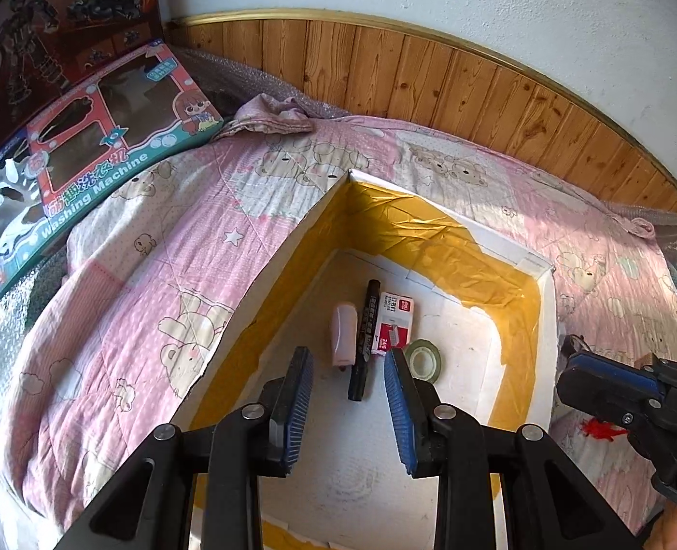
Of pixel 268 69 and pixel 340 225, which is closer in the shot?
pixel 340 225

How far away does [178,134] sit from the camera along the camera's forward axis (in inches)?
14.76

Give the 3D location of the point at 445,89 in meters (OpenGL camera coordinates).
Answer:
(0.209, 0.369, -0.475)

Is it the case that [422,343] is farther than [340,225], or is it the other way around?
[340,225]

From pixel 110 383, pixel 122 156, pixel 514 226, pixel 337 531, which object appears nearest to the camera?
pixel 337 531

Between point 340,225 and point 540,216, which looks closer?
point 340,225

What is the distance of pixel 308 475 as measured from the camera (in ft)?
0.725

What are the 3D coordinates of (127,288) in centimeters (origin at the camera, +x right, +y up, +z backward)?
(-26.4, -1.6, -30.3)

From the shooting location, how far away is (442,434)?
7.0 centimetres

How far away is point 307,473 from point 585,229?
68.8 centimetres

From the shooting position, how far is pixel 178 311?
29.7 centimetres

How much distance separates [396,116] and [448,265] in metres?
0.406

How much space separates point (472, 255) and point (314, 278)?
17.0 centimetres

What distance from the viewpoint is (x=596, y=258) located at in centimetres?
43.2

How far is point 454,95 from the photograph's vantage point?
0.481 m

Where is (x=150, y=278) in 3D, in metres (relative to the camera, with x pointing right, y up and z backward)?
(-0.234, -0.003, -0.316)

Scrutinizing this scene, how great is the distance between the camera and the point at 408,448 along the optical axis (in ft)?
0.234

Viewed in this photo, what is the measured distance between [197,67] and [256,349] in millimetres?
589

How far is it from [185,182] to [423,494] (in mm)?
492

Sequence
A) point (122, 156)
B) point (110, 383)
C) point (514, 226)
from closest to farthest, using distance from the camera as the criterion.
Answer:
point (110, 383) → point (122, 156) → point (514, 226)

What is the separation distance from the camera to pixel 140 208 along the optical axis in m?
0.319

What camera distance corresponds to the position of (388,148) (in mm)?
513

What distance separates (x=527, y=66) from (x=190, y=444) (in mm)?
685
